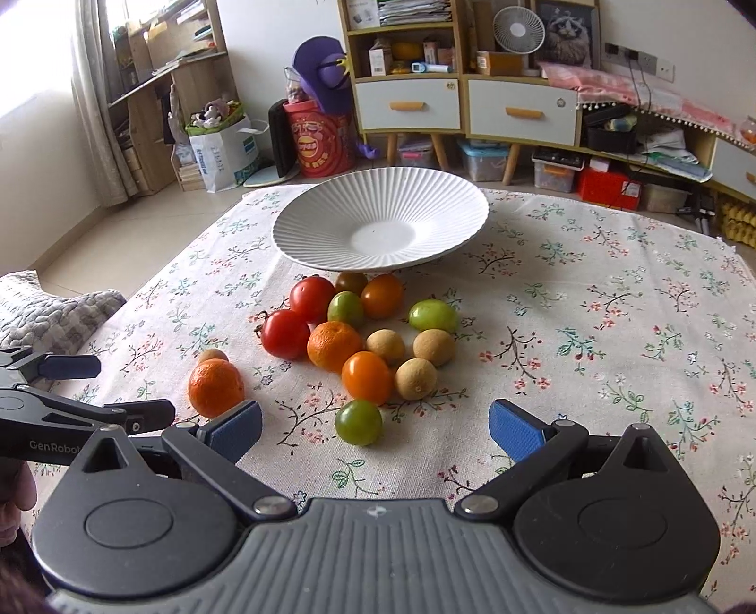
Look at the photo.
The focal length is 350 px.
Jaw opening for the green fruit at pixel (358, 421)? 2.7 cm or so.
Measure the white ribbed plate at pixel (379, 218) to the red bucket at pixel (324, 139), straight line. 107.6 cm
